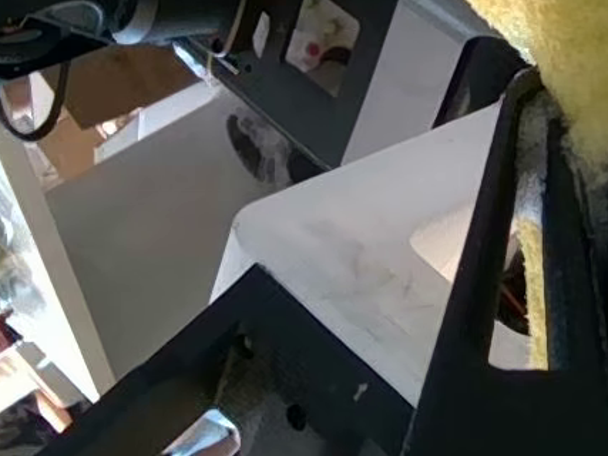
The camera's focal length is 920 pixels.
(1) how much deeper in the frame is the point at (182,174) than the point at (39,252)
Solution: I'd say 0.46 metres.
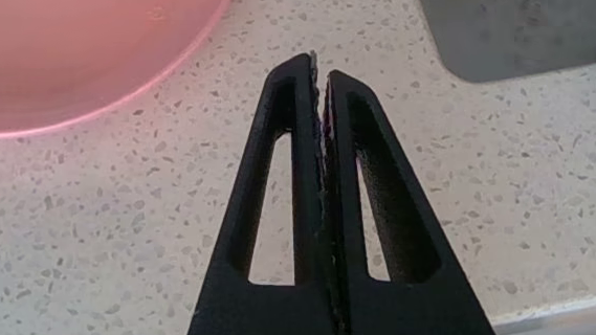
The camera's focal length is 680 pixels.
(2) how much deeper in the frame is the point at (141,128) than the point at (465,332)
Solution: I'd say 0.21 metres.
